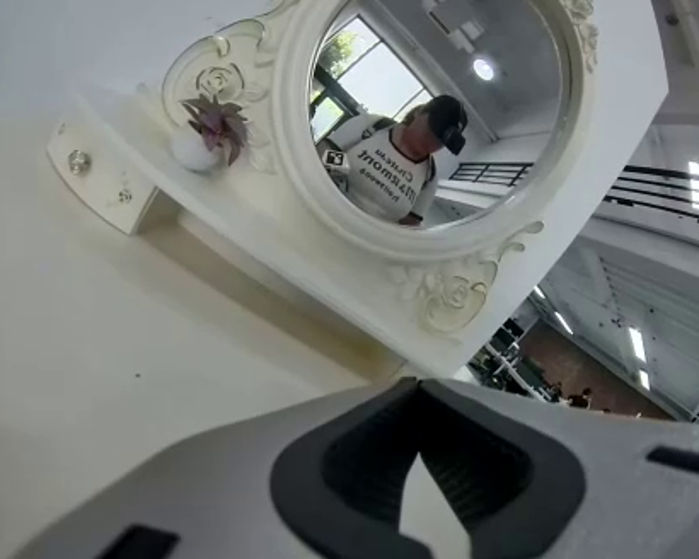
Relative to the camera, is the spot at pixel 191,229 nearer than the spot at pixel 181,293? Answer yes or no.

no

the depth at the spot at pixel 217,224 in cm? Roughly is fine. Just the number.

26

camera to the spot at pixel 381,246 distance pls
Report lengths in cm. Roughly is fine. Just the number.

40

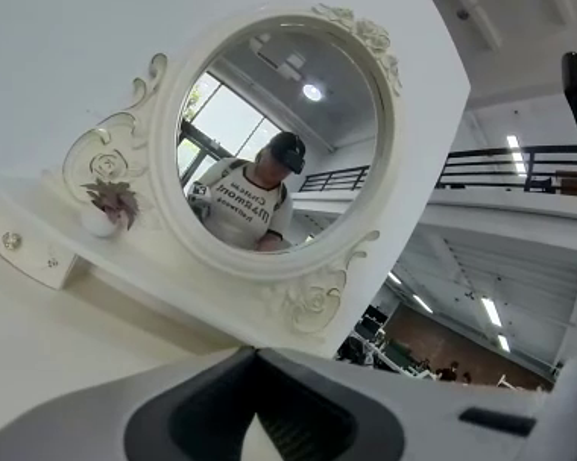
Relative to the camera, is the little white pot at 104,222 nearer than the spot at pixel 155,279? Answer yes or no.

yes

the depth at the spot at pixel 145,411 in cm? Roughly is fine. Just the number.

5

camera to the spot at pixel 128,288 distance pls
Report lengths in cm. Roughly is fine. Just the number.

36

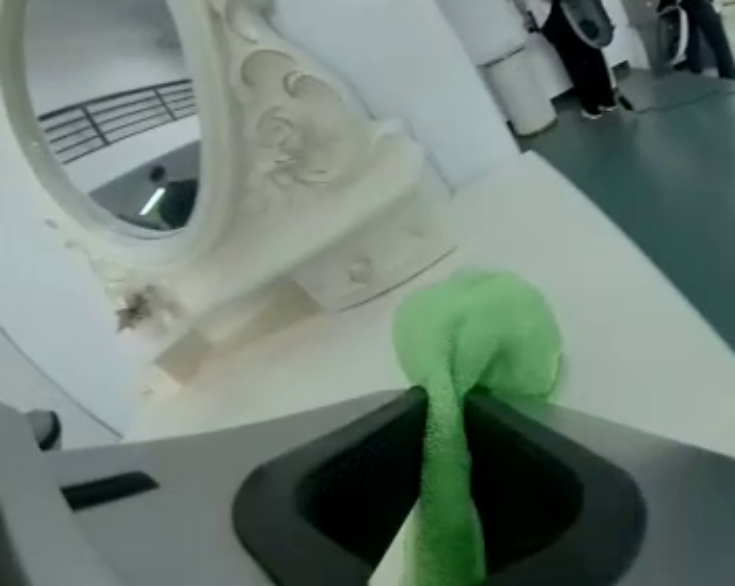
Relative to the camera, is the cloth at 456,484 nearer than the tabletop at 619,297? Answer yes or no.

yes

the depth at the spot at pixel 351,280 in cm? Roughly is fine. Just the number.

33

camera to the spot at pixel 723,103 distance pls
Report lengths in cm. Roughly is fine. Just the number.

84

